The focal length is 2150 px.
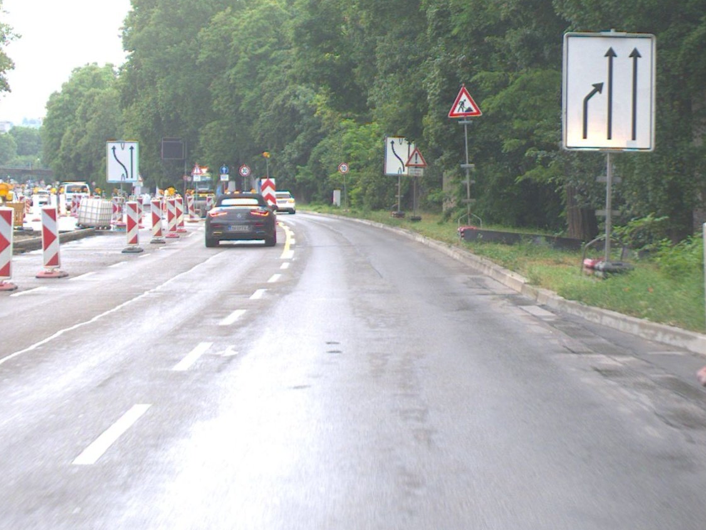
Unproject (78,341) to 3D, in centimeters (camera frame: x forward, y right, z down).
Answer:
(2119, -270, 74)

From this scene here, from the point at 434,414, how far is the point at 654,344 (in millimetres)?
6981

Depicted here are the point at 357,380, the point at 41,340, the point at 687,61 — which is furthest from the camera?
the point at 687,61

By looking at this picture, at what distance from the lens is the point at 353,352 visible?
19.7 metres

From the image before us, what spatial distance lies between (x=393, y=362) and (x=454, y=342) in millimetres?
2598

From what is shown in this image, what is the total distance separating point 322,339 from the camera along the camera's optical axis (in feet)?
70.2

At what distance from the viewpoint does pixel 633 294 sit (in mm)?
25197

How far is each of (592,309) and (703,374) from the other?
8.47m

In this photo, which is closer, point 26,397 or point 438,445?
point 438,445

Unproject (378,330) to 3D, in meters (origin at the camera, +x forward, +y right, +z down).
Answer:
(22.28, 0.26, 0.68)

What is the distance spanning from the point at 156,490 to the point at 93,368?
6970 mm

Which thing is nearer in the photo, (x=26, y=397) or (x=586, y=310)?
(x=26, y=397)

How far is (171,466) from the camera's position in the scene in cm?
1191

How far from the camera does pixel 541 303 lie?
91.4 ft

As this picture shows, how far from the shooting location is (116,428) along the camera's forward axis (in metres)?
13.7

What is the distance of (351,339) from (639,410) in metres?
7.10

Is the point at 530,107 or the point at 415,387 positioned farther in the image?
the point at 530,107

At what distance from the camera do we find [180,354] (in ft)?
63.9

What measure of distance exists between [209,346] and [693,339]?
15.2 feet

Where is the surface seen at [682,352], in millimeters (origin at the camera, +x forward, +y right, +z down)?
(19737, 3037, 797)

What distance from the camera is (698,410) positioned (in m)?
14.7

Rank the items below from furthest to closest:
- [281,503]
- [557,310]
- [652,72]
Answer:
[652,72]
[557,310]
[281,503]

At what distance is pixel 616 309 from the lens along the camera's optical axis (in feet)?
80.5
